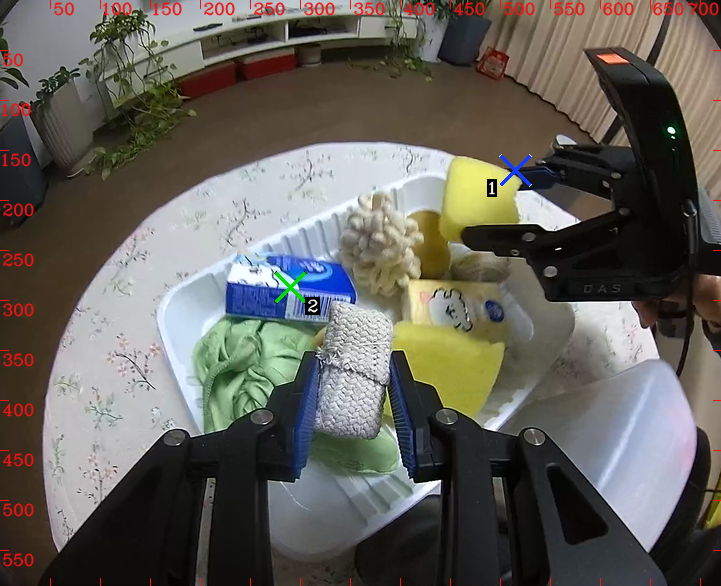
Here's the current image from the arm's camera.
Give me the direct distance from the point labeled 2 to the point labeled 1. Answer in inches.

7.0 inches or so.

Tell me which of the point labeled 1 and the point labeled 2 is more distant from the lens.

I'd go with the point labeled 1.

